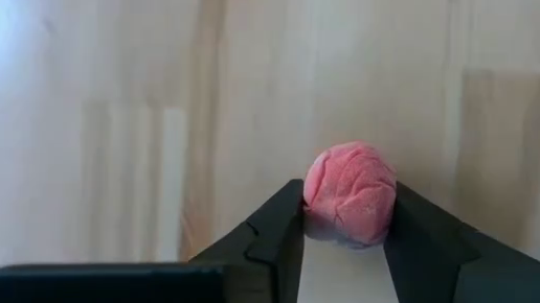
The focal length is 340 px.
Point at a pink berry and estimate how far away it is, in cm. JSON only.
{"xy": [350, 195], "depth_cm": 8.6}
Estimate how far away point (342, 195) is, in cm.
8.6
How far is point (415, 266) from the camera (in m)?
0.076
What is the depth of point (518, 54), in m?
0.114
